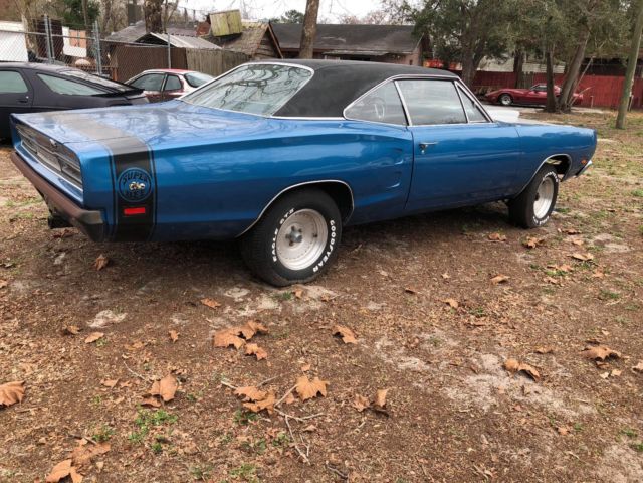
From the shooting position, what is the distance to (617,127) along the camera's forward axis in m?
17.9

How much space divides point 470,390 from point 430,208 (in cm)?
205

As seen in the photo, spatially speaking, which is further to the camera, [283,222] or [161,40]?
[161,40]

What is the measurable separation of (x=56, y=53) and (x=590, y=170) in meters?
25.5

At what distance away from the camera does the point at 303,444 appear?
2566 millimetres

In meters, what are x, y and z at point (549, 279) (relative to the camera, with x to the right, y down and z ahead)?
(1.87, 0.31, 4.65)

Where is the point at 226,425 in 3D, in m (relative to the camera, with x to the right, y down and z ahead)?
(-0.44, 0.86, 2.65)

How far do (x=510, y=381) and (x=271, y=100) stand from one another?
98.5 inches

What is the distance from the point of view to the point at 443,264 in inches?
190

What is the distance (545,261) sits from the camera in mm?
5086

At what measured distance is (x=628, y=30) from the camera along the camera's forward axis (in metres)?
20.4

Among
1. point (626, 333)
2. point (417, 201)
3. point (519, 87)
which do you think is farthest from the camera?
point (519, 87)

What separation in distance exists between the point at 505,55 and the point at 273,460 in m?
42.8

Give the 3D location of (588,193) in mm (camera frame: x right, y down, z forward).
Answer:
(3708, -663, 7867)

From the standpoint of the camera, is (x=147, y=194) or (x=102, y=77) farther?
(x=102, y=77)

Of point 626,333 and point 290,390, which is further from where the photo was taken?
point 626,333

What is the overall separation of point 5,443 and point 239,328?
1.37 m

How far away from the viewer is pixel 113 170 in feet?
9.70

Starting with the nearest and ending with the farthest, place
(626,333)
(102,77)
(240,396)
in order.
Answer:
(240,396), (626,333), (102,77)

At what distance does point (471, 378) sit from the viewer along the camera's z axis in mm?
3166

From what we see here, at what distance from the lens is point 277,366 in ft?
10.3

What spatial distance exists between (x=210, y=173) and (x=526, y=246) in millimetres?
3416

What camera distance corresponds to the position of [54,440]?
2.47 meters
